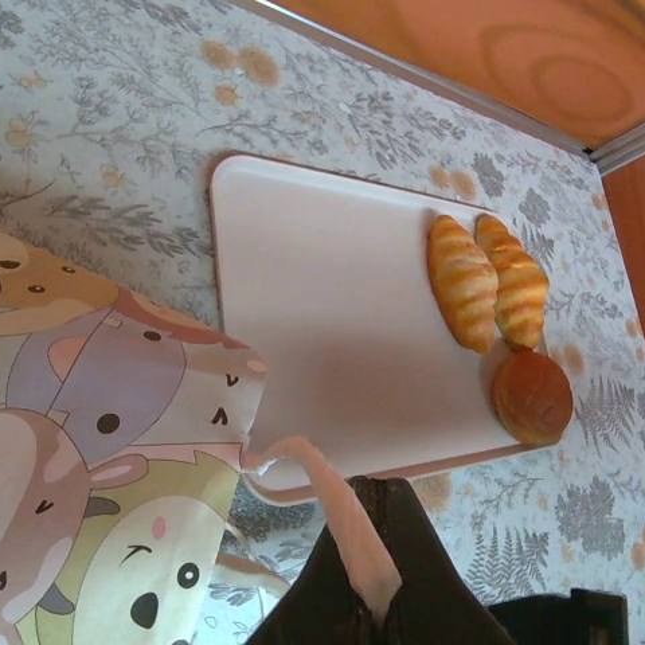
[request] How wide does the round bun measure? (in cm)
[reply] Probably around 8.1 cm.
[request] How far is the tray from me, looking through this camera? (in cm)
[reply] About 44.3 cm.
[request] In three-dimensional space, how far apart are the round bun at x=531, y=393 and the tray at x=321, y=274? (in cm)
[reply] Looks like 23.0 cm.
